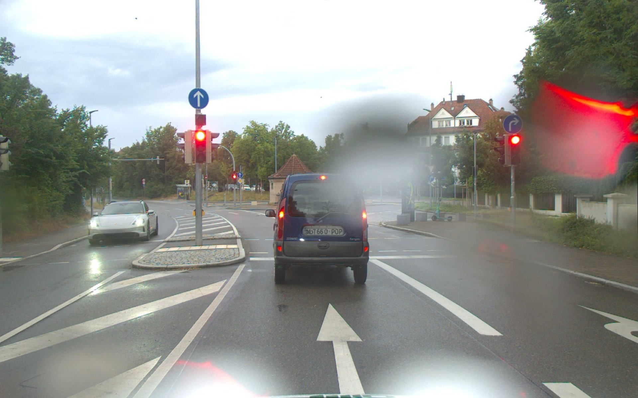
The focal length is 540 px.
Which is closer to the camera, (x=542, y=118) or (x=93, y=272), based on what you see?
(x=93, y=272)

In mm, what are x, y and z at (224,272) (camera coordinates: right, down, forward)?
(-1946, 1441, 10508)

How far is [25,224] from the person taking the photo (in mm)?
23267

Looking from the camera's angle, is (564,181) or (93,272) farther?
(564,181)

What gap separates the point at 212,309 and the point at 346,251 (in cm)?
253

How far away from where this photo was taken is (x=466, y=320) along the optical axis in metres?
6.57

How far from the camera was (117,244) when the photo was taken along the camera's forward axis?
59.7ft

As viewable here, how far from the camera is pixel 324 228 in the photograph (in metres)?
8.75

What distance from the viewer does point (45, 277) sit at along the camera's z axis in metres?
10.9

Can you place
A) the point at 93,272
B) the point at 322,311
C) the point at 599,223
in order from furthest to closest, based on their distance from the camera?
the point at 599,223 > the point at 93,272 > the point at 322,311

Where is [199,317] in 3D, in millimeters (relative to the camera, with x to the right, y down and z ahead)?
(-1559, 1454, 6693)

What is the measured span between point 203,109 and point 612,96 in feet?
38.5

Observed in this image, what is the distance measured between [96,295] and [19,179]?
1905 centimetres

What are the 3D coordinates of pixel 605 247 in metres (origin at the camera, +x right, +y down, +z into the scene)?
(6.95, 1.21, 13.23)

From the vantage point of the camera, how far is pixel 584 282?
31.4 ft

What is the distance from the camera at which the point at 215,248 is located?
14.7 metres

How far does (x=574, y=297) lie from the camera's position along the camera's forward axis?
26.9ft

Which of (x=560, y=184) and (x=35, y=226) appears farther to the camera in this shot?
(x=560, y=184)

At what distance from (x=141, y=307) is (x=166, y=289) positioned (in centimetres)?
134

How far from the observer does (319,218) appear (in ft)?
28.8

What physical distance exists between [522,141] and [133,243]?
104 ft

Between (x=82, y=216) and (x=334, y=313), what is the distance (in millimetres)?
37583

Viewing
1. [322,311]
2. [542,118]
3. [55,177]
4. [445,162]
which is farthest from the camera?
[445,162]
